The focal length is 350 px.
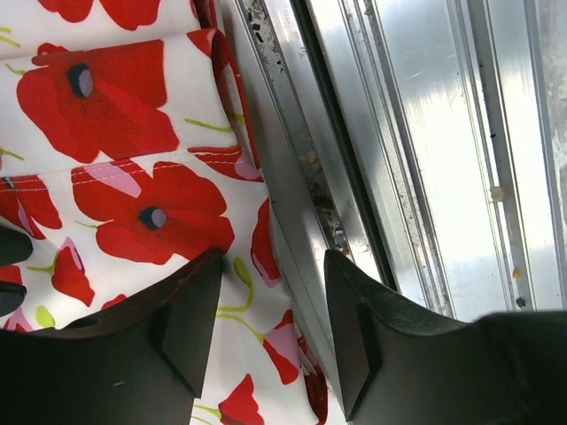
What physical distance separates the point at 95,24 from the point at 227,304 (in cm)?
11.8

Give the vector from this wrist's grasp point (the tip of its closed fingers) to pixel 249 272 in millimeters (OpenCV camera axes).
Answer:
(-9, 6, -6)

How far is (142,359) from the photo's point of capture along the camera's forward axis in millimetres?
67

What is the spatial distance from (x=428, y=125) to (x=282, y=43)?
5.7 cm

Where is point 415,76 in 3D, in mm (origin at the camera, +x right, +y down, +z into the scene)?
(42, -46, 112)

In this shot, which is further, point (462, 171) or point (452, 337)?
point (462, 171)

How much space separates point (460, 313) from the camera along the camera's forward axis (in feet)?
0.47

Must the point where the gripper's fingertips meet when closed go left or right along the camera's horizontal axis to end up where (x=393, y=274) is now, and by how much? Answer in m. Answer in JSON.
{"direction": "right", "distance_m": 0.051}

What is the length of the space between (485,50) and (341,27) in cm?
4.5

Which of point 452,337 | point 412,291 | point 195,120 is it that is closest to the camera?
point 452,337

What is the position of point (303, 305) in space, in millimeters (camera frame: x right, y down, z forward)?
(8, 41, 162)

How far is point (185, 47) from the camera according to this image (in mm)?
109

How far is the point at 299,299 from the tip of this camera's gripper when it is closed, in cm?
2.7

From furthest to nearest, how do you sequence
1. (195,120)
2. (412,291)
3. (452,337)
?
1. (412,291)
2. (195,120)
3. (452,337)

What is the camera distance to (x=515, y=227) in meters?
0.12

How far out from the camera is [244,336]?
0.509 ft

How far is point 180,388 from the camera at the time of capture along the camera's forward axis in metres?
0.09

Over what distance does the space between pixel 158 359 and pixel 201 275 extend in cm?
4.0

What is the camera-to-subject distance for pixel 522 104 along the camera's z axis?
0.357ft

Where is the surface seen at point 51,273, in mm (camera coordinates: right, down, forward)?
(-116, 28, 170)

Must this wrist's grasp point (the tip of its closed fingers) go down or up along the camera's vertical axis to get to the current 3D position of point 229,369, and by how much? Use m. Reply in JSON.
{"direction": "down", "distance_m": 0.057}

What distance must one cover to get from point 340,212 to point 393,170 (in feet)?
0.09

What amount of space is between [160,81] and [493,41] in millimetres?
105

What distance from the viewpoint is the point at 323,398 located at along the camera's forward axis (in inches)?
6.86

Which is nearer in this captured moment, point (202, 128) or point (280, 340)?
point (202, 128)

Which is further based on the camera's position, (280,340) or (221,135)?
(280,340)

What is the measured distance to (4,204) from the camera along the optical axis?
0.498 ft
